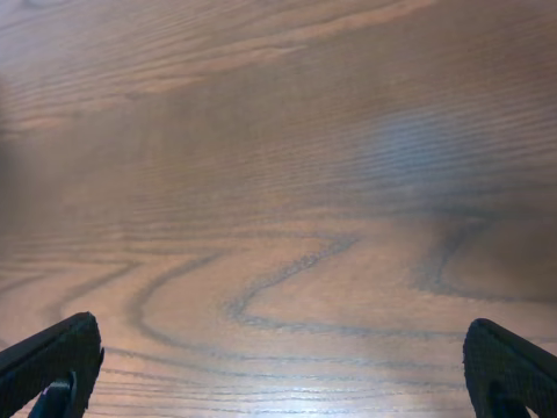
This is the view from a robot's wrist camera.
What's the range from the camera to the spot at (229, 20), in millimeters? 383 mm
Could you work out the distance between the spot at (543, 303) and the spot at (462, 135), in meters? 0.117 m
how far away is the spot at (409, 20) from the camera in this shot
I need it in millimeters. 302 mm
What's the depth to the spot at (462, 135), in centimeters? 25.9 cm
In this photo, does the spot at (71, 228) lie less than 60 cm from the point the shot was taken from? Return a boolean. true
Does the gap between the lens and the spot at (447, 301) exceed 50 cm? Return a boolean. false
